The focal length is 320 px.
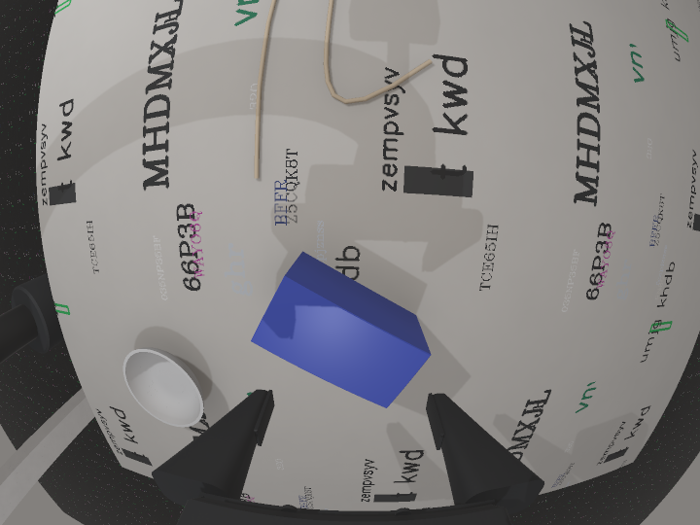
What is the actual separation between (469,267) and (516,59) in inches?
6.54

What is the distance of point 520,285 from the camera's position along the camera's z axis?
22.8cm

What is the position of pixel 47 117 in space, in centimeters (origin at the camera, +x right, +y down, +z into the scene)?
(-31.3, -15.0, 19.6)

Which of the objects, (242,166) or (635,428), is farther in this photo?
(635,428)

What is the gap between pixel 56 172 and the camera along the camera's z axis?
0.212 meters

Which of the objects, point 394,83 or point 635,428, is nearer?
point 394,83

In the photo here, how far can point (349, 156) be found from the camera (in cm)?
20.7

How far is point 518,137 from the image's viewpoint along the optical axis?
198mm

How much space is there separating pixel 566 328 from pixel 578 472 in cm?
27.9

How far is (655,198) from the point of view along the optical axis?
201 millimetres

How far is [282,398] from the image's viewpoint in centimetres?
26.2

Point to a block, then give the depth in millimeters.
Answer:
(342, 332), 177 millimeters

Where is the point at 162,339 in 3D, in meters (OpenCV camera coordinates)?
(-0.173, 0.071, 0.252)

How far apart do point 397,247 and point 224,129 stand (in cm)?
15.2

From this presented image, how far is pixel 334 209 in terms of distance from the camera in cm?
21.8

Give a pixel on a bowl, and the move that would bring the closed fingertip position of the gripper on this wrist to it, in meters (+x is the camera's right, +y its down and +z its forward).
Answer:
(163, 386), offset (-0.186, 0.056, 0.119)

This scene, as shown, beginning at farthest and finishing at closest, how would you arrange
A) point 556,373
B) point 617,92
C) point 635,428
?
point 635,428 → point 556,373 → point 617,92

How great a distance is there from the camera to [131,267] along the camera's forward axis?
235 millimetres

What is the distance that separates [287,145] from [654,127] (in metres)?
0.338
